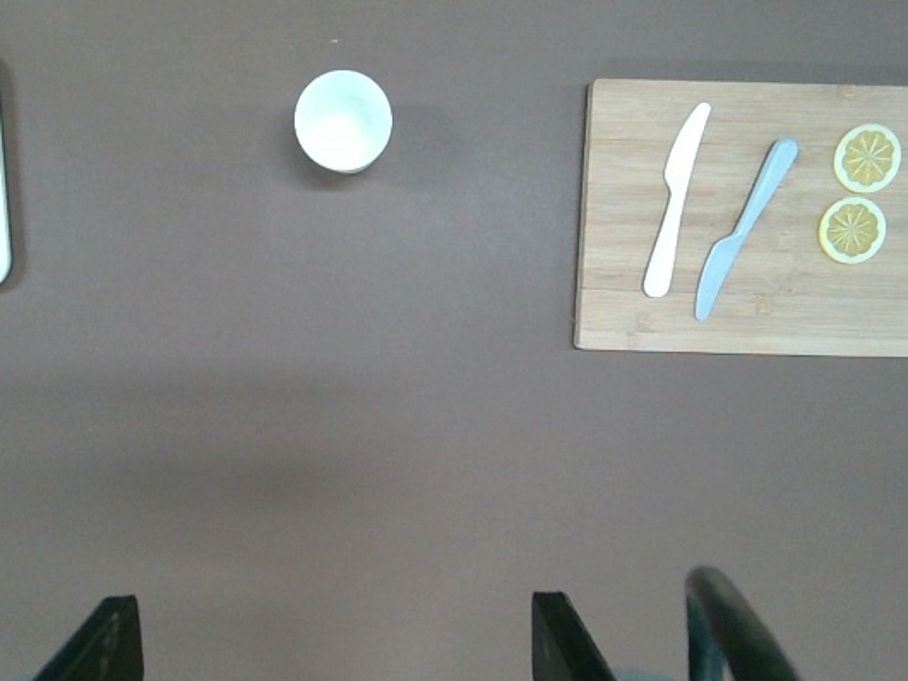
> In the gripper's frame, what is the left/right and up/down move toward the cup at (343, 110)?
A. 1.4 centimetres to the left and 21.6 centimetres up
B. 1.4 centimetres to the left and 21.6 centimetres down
A. 1.4 centimetres to the left and 21.6 centimetres up
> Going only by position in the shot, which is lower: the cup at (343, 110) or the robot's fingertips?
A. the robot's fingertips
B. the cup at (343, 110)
A. the robot's fingertips
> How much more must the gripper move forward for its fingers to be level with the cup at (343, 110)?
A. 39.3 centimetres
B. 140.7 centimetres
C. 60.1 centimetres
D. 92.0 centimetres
A. 39.3 centimetres
